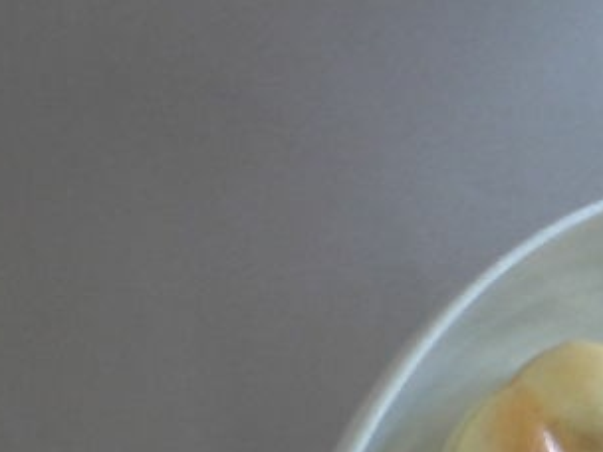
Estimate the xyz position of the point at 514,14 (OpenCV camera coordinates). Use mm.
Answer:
(63, -63, 290)

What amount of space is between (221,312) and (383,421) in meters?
0.07

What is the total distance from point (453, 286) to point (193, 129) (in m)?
0.09

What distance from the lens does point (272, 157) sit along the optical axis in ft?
0.81

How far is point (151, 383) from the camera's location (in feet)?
0.75

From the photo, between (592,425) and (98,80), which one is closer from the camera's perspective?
(592,425)

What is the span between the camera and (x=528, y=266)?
18.6cm

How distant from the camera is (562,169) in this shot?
0.30 metres

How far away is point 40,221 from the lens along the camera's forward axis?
0.712ft

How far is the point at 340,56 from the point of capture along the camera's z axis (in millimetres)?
259

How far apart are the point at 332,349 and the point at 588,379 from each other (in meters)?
0.09

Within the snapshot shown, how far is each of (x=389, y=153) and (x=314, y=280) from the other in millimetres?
43

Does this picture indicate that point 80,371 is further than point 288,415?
No

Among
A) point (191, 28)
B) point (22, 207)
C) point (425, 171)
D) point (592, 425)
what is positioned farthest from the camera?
point (425, 171)

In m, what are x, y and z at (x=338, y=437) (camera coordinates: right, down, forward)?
(0.010, 0.058, 0.254)

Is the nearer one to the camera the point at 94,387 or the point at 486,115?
the point at 94,387

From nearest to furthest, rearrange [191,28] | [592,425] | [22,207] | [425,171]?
[592,425]
[22,207]
[191,28]
[425,171]

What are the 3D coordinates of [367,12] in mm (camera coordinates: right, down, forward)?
(18, -59, 264)

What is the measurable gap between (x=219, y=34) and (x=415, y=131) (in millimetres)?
66

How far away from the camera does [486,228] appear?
28.4 centimetres

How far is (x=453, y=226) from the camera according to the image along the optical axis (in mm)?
278

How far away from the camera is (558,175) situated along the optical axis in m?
0.30

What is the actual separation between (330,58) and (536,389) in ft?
0.39
